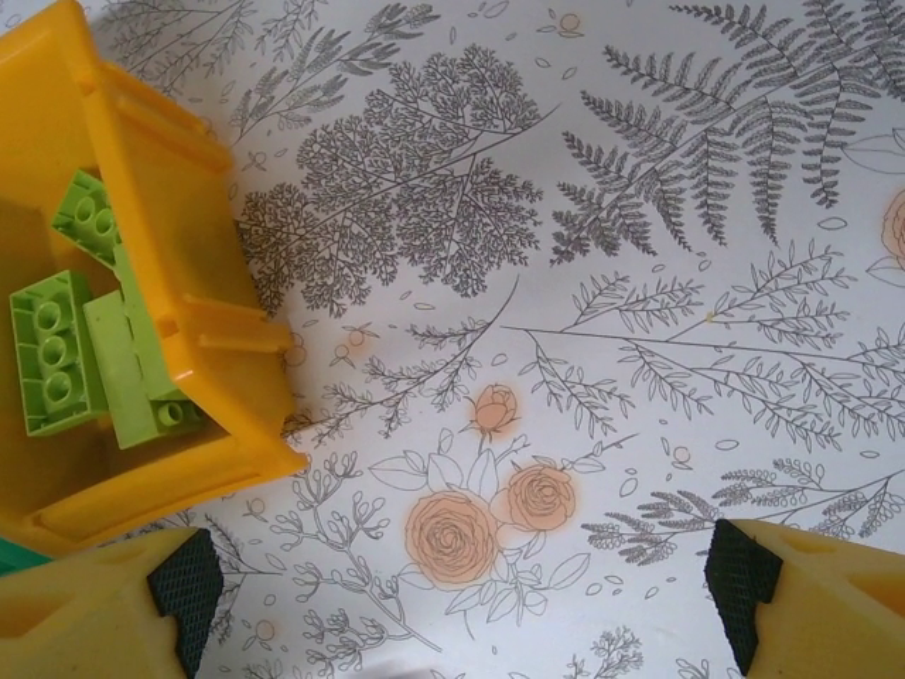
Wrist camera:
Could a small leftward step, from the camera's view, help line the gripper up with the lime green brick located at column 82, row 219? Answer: yes
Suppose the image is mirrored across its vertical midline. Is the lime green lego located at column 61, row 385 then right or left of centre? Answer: right
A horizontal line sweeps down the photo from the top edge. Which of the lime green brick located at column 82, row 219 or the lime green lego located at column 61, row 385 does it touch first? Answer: the lime green brick
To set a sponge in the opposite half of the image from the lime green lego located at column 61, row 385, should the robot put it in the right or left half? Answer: right
